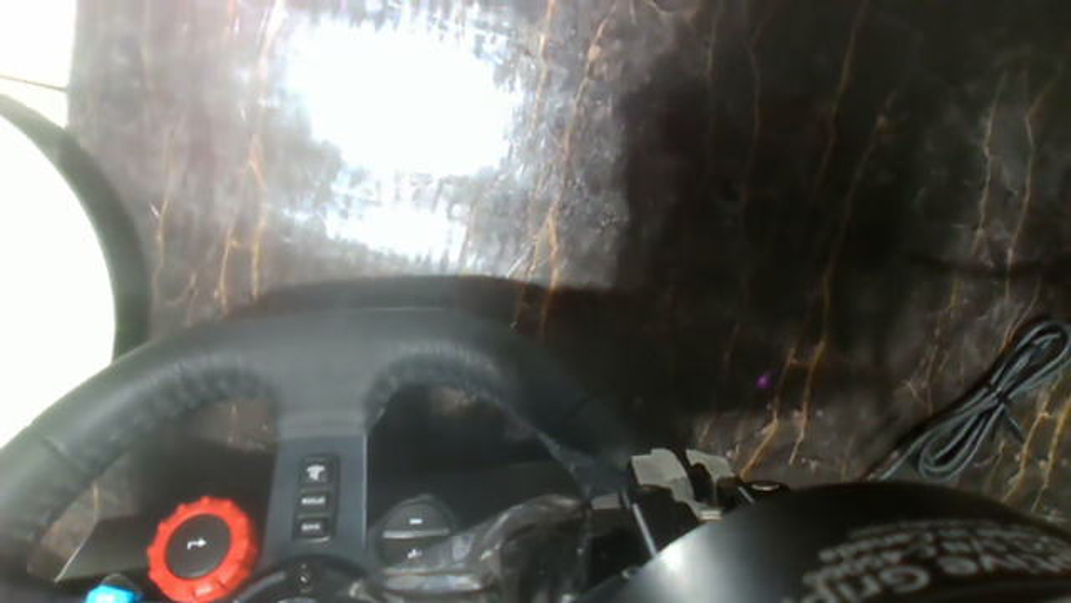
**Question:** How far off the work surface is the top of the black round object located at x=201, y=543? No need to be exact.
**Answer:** 0.15 m

